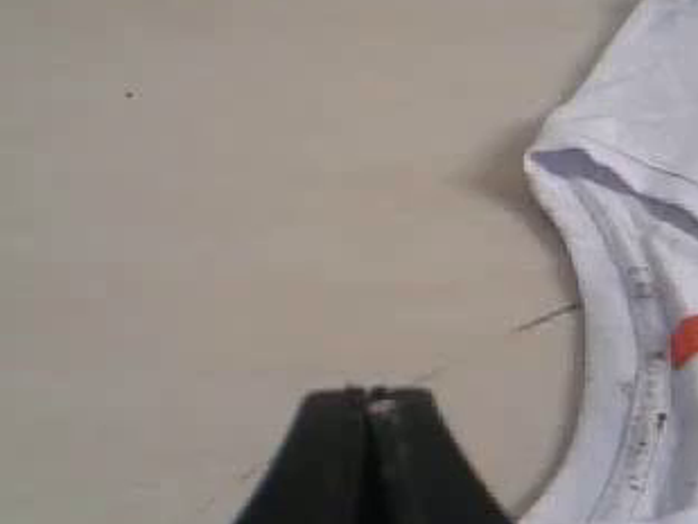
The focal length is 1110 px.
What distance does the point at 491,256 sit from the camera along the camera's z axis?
0.40 m

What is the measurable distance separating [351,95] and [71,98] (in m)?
0.13

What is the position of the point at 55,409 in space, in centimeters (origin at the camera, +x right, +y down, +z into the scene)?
(-9.4, 4.7, 36.4)

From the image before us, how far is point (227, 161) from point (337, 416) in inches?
14.11

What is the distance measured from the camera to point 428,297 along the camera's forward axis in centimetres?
38.7

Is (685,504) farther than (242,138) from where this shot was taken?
No

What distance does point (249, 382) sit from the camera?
1.200 ft

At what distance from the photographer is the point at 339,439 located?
4.08 inches

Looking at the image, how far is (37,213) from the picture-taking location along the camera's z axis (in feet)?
1.46

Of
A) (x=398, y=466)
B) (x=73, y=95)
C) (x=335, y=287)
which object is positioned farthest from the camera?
(x=73, y=95)

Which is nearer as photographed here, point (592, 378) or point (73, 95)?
point (592, 378)

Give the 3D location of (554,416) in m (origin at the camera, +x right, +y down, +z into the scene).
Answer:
(0.063, 0.047, 0.344)

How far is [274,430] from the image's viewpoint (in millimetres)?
349

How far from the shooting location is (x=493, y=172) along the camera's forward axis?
43.8 cm

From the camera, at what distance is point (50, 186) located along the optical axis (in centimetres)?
45.7

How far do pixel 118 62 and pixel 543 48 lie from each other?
7.95 inches

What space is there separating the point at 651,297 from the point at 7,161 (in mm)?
272

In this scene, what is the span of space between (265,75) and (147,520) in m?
0.24

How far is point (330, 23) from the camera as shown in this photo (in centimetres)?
54.0

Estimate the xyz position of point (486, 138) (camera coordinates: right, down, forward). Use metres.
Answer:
(0.057, -0.051, 0.455)

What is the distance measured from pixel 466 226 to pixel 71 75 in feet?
0.73

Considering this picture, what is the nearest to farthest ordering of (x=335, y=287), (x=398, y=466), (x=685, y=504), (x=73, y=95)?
(x=398, y=466) → (x=685, y=504) → (x=335, y=287) → (x=73, y=95)

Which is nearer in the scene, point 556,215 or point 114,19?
point 556,215
